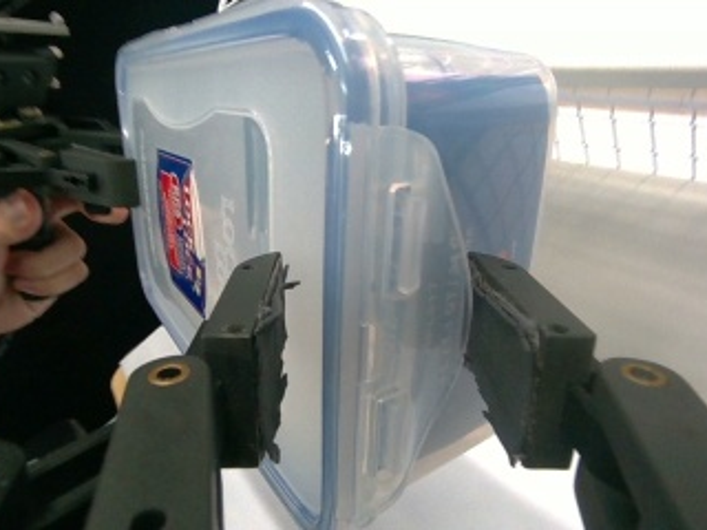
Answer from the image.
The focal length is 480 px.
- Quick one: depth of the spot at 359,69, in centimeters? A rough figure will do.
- Roughly 8 cm from the viewpoint.
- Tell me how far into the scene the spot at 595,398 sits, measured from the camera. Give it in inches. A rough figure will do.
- The camera is 3 in from the spot at 595,398.
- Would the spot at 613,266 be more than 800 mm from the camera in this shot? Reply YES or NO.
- NO
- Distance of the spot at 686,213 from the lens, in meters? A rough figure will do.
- The camera is 0.32 m from the spot at 686,213.
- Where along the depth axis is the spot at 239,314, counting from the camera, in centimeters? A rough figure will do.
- Somewhere near 8 cm.
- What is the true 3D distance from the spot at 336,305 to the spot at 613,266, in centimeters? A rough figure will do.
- They're about 29 cm apart.
